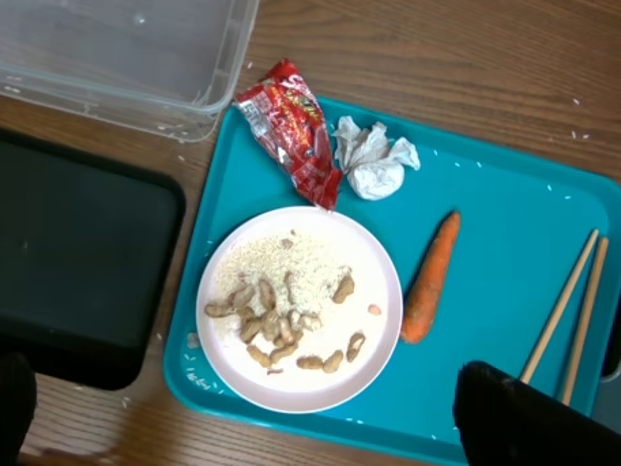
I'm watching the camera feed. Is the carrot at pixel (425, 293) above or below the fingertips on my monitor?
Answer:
above
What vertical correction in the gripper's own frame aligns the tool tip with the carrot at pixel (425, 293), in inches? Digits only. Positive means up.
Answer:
-6.4
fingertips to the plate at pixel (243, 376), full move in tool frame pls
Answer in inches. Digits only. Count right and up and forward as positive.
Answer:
-0.1, -9.1, 9.0
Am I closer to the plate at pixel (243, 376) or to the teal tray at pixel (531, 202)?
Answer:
plate
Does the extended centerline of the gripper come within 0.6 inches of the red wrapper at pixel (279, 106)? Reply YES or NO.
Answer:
NO
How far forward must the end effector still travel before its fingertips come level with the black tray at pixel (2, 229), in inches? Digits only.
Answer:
11.0
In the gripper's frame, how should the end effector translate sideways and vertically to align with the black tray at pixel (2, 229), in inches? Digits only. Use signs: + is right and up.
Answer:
-8.6, -4.2
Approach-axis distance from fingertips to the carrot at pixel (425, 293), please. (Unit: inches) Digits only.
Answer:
10.2
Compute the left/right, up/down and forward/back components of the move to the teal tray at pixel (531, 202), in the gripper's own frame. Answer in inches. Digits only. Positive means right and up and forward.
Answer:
11.0, -3.9, 12.8
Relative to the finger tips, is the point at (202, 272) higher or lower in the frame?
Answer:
higher
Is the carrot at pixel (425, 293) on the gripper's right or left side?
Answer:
right
